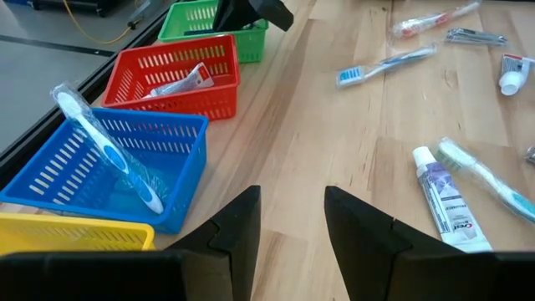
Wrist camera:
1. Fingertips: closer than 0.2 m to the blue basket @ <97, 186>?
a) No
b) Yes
a
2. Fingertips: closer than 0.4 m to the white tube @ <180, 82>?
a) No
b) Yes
b
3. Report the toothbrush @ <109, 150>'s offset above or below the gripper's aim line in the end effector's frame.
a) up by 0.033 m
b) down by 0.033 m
b
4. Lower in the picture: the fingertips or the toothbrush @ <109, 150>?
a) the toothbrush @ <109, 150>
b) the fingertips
b
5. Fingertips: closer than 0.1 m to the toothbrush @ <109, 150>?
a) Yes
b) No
b
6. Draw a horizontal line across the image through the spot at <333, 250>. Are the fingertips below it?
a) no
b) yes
a
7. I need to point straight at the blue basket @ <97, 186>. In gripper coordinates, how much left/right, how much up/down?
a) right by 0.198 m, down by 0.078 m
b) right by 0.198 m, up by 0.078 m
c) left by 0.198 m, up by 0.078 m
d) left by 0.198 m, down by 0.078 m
d
